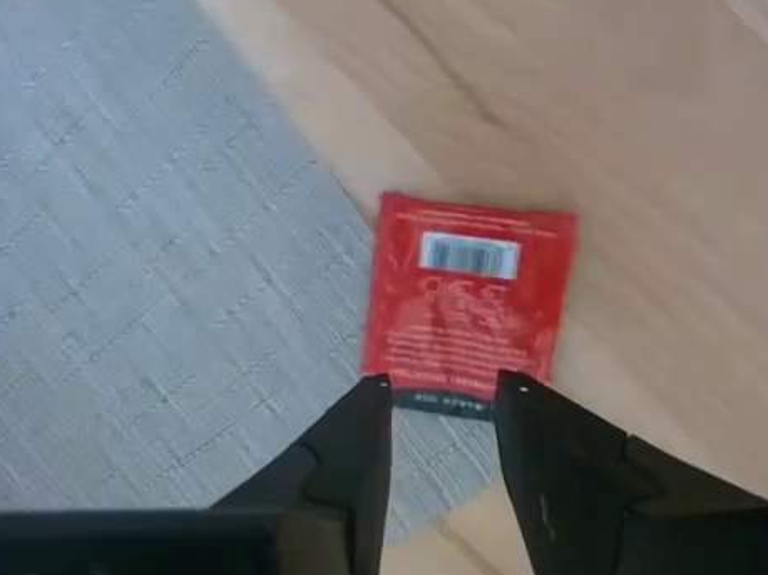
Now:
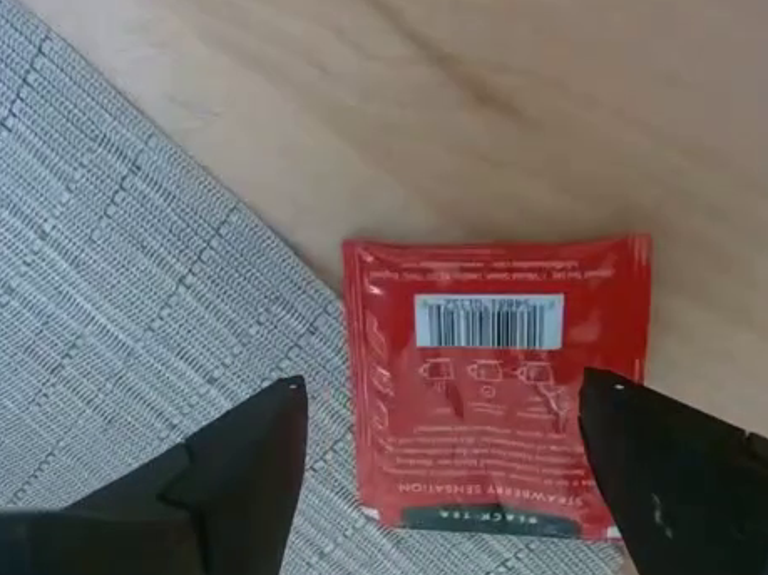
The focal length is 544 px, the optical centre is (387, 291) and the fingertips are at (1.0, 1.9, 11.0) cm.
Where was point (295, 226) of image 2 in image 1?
[351, 176]
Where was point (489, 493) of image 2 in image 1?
[451, 382]
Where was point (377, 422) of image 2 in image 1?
[383, 321]
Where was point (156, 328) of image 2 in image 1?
[236, 238]
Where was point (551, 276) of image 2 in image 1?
[513, 231]
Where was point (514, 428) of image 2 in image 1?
[474, 333]
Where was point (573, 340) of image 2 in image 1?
[521, 275]
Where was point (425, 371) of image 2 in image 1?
[422, 286]
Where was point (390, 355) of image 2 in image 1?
[400, 272]
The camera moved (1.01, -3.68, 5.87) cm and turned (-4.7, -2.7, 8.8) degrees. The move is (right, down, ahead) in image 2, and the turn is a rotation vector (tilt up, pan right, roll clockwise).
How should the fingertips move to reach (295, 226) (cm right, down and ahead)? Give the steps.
Match in image 1: (351, 176)
Lens distortion: small
Without the rotation = (351, 176) rotated by (4.7, 2.7, -8.8) degrees = (355, 134)
Disparity in y = 134 - 226 = -92 px
Pixels from centre = 134 - 291 = -157 px
Depth = (focal length * move down - pixels from centre * move ahead) / disparity = (544 * (-3.68) - (-157) * 5.87) / (-92) = (-2001.92 - (-921.59)) / (-92) = -1080.33 / (-92) = 11.7 cm
Right of the camera = (x - centre x) * depth / focal length = (295 - 387) * 11.7 / 544 = -2.0 cm
Down from the camera = (y - centre y) * depth / focal length = (226 - 291) * 11.7 / 544 = -1.4 cm
From the fingertips = (right, down, depth) - fingertips = (-2.0, -1.4, 11.7) - (1.0, 1.9, 11.0) = (-3.0, -3.3, 0.7) cm
If I closed now, would that point be between the fingertips? no
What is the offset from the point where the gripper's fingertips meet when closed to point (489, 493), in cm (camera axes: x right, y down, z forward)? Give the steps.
Match in image 1: (451, 382)
Lens distortion: small
Without the rotation = (451, 382) rotated by (4.7, 2.7, -8.8) degrees = (486, 325)
Disparity in y = 325 - 493 = -168 px
Pixels from centre = 325 - 291 = 34 px
Depth = (focal length * move down - pixels from centre * move ahead) / disparity = (544 * (-3.68) - 34 * 5.87) / (-168) = (-2001.92 - 199.58) / (-168) = -2201.5 / (-168) = 13.1 cm
Right of the camera = (x - centre x) * depth / focal length = (489 - 387) * 13.1 / 544 = 2.5 cm
Down from the camera = (y - centre y) * depth / focal length = (493 - 291) * 13.1 / 544 = 4.9 cm
From the fingertips = (right, down, depth) - fingertips = (2.5, 4.9, 13.1) - (1.0, 1.9, 11.0) = (1.5, 3.0, 2.1) cm
If I closed now, would that point be between the fingertips? no
